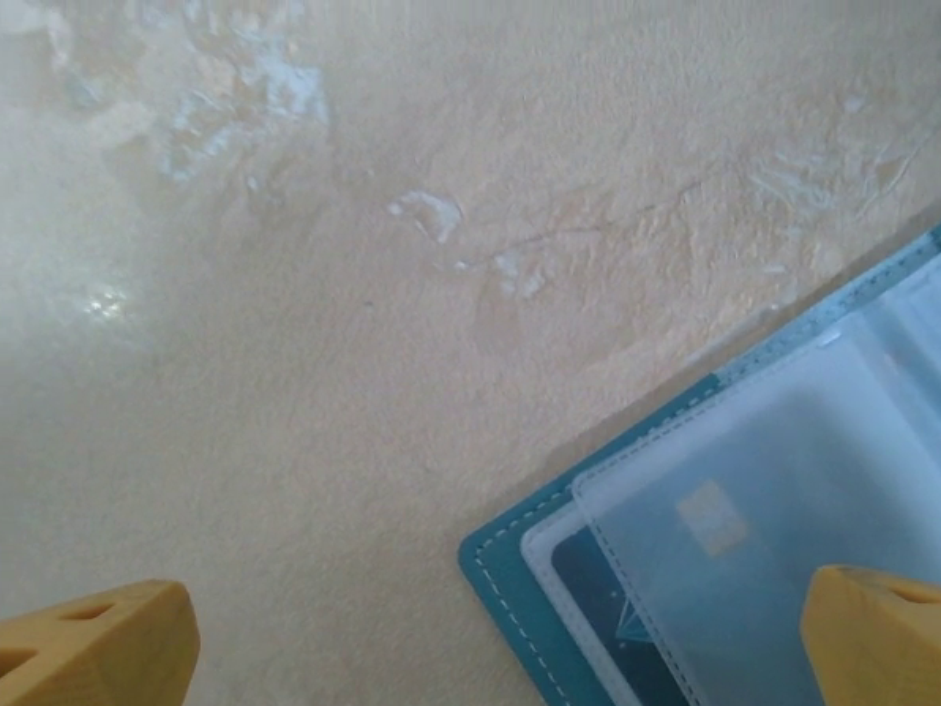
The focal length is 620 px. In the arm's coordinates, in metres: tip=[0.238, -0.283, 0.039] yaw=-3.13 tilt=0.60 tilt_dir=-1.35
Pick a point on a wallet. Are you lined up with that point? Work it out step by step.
Wallet: pixel (643, 583)
Going straight down, the gripper lands at: (508, 575)
Error right in the picture ≈ 0.024 m
Error up in the picture ≈ 0.000 m
Picture right, in the arm's axes = (cos(yaw), sin(yaw)) = (cos(-3.13), sin(-3.13)) = (-1.000, -0.012)
Picture up, in the arm's axes = (-sin(yaw), cos(yaw)) = (0.012, -1.000)
Move = error right × picture right + error up × picture up = 0.024 × (-1.000, -0.012) + 0.000 × (0.012, -1.000) = (-0.024, 0.000) m
New position = tip + move = (0.238, -0.283) + (-0.024, 0.000) = (0.214, -0.283) m
Length of the move = √((-0.024)² + 0.000²) = 0.024 m
Lined up (within 0.02 m)? 0.024 ≥ 0.02, so no
